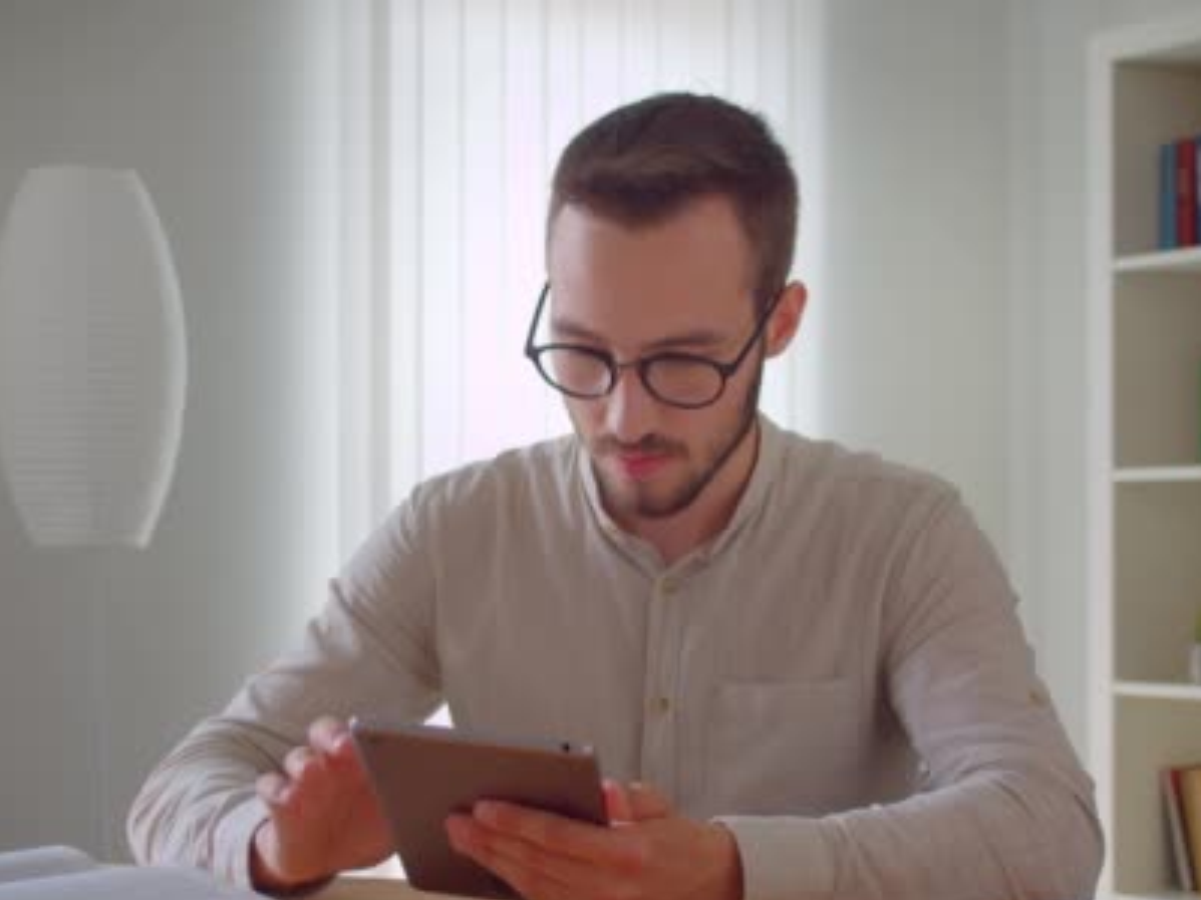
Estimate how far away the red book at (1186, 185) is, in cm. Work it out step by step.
Edge pixels: (1186, 137), (1186, 246)
Actual size ≈ 19.8 cm
Apparent size = 246 - 137 = 109 px
Focal length ≈ 2020 px
Depth = focal length × actual size / apparent size = 2020 × 19.8 / 109 = 366.9 cm
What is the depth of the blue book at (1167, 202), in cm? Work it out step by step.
Edge pixels: (1167, 143), (1167, 249)
Actual size ≈ 19.4 cm
Apparent size = 249 - 143 = 106 px
Depth = focal length × actual size / apparent size = 2020 × 19.4 / 106 = 369.7 cm
